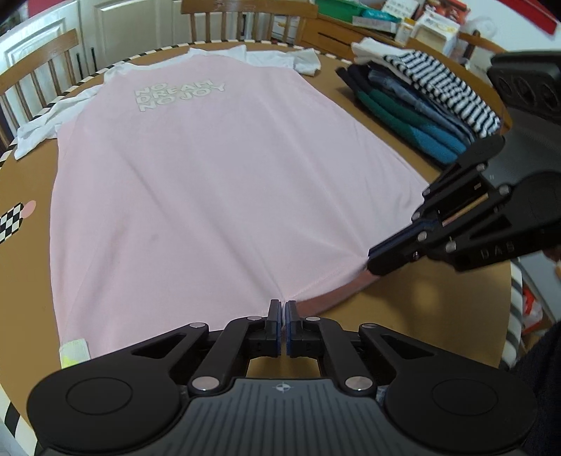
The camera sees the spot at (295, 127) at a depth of 32 centimeters.
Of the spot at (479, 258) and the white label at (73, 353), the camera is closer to the spot at (479, 258).
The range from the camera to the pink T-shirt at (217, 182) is 25 centimeters.
